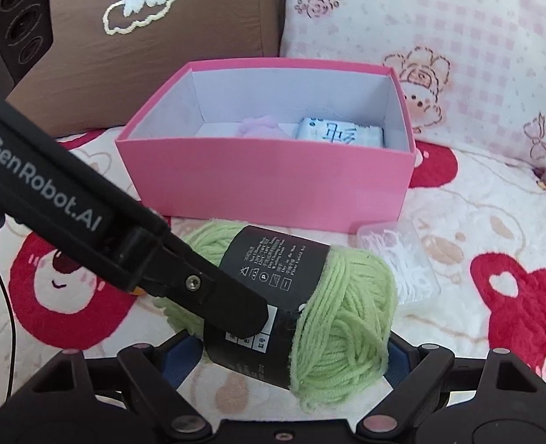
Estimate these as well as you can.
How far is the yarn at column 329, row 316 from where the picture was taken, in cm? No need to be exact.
12 centimetres, roughly.
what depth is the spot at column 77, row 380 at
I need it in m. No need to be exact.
Its depth is about 0.07 metres.
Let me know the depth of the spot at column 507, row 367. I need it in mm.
Roughly 78 millimetres.
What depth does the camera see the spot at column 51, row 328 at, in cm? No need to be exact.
27 centimetres or so.
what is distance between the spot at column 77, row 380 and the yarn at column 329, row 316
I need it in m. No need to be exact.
About 0.09 metres apart.
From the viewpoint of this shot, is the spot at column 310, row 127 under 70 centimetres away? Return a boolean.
true
